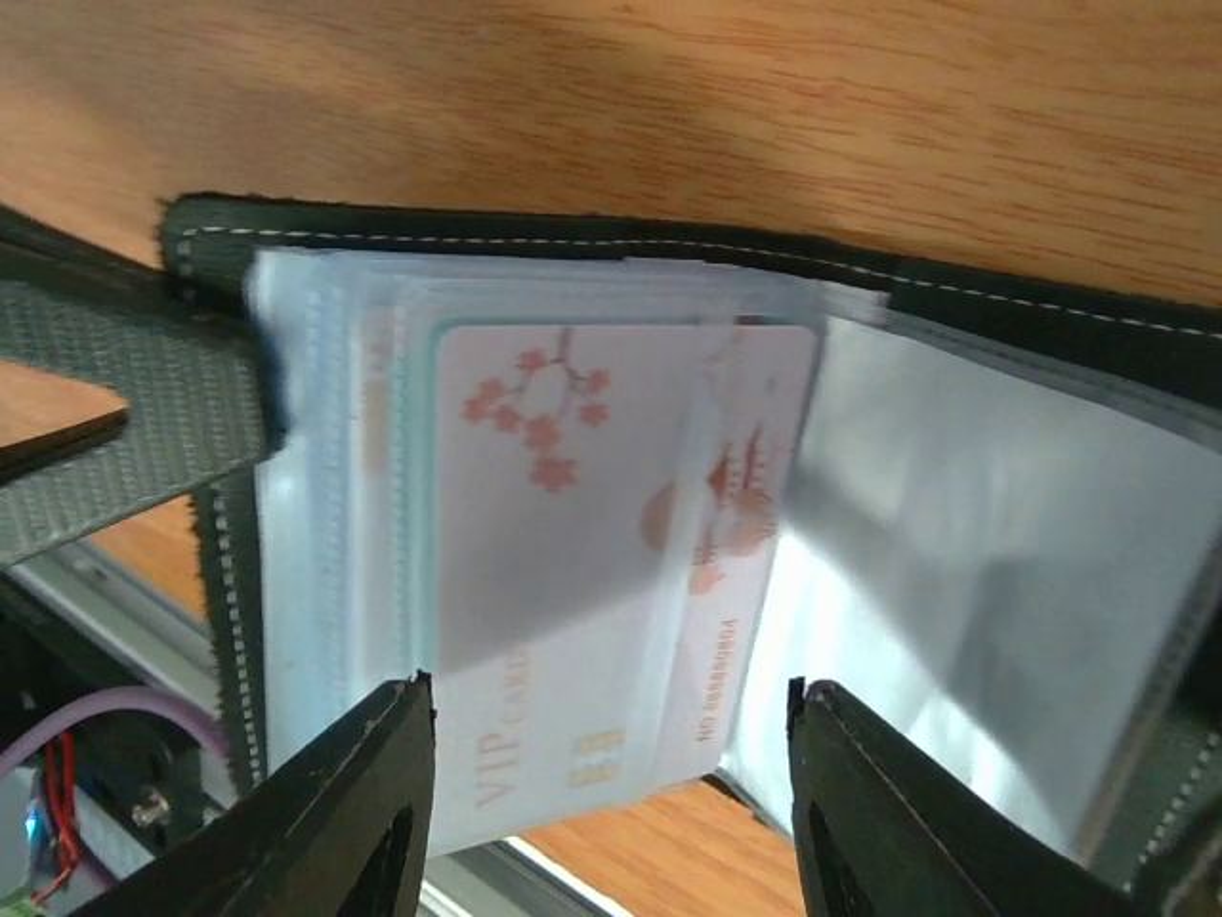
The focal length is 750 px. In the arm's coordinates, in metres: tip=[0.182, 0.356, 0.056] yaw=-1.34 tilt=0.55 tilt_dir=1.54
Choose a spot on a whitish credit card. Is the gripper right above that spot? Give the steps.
Whitish credit card: at (592, 574)
Where the gripper would land: (714, 607)
Offset right in the image: about -0.013 m
Offset up in the image: about 0.010 m
Image right, in the arm's axes = (cos(yaw), sin(yaw)) = (cos(-1.34), sin(-1.34)) = (0.229, -0.973)
Image up, in the arm's axes = (-sin(yaw), cos(yaw)) = (0.973, 0.229)
Move = offset right * image right + offset up * image up = -0.013 * (0.229, -0.973) + 0.010 * (0.973, 0.229) = (0.007, 0.015) m
Target = tip + move = (0.182, 0.356) + (0.007, 0.015) = (0.189, 0.371) m
Distance to move = sqrt(0.007^2 + 0.015^2) = 0.017 m
Lined up (within 0.02 m)? 0.017 < 0.02, so yes
